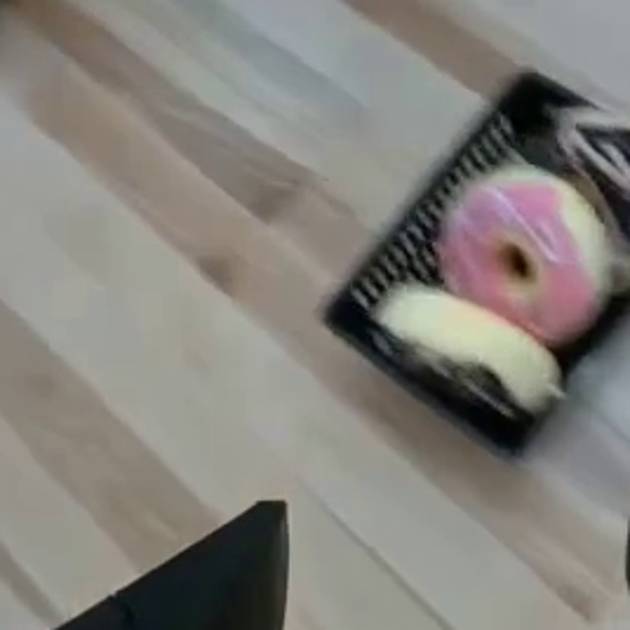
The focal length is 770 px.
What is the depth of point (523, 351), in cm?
30.8
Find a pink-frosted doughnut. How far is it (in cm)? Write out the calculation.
Location: (525, 257)
Edges: (454, 207), (607, 291)
Size in the image = sqrt((607 - 454)^2 + (291 - 207)^2) = 175 px
Actual size: about 7.8 cm
Depth = focal length * actual size / size in the image = 770 * 7.8 / 175 = 34.3 cm
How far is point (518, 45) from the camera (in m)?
0.426
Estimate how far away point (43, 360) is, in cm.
42.8
